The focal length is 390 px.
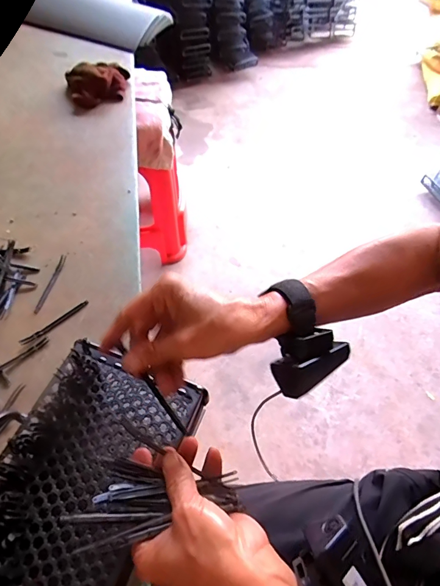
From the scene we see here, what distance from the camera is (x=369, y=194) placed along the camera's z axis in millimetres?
1650

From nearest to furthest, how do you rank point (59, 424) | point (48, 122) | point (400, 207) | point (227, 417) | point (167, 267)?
point (59, 424) < point (48, 122) < point (227, 417) < point (167, 267) < point (400, 207)

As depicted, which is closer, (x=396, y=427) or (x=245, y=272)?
(x=396, y=427)

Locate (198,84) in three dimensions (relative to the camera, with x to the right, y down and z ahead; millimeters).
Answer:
(-97, -939, 1751)

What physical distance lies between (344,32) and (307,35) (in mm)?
209

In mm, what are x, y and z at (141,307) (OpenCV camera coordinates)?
(-63, 11, 308)

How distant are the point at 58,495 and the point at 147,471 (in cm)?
9.1

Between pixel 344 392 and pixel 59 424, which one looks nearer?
pixel 59 424

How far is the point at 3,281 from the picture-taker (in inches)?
20.83

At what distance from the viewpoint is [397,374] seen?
1116 millimetres

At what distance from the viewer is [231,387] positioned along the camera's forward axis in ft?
3.497

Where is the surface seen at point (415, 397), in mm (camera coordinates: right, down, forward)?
(541, 289, 1077)

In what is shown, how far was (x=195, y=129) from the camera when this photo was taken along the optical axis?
163.3 centimetres

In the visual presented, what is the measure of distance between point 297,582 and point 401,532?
0.178 metres

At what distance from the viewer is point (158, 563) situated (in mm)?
251

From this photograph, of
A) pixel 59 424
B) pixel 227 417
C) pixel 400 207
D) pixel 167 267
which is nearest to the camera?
pixel 59 424

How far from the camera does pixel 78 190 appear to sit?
2.128 ft

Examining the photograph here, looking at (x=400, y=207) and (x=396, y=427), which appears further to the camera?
(x=400, y=207)

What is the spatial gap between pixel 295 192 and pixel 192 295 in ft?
4.629

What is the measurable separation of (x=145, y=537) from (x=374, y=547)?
23.1 centimetres

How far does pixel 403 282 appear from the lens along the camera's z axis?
0.348 m

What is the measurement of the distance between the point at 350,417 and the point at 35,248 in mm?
872

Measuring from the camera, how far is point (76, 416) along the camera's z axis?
0.364m
